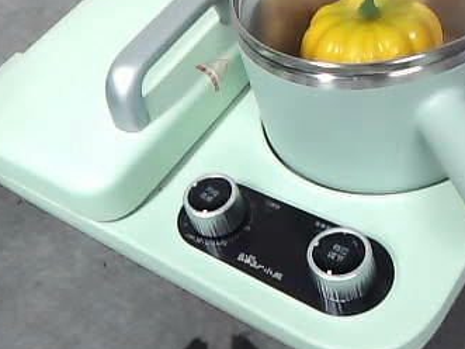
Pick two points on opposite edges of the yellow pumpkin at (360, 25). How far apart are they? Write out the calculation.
Real span ≈ 7.3 cm
Edges: (308, 30), (437, 18)
Span in pixels = sqrt((437 - 308)^2 + (30 - 18)^2) = 130 px
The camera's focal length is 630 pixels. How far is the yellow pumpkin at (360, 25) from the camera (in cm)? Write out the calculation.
Depth = focal length * real span / span in pixels = 630 * 7.3 / 130 = 35.4 cm
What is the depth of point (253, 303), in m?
0.335
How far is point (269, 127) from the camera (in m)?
0.372
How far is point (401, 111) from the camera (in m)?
0.304
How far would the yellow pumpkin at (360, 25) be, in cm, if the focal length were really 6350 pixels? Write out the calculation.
Depth = focal length * real span / span in pixels = 6350 * 7.3 / 130 = 356.6 cm
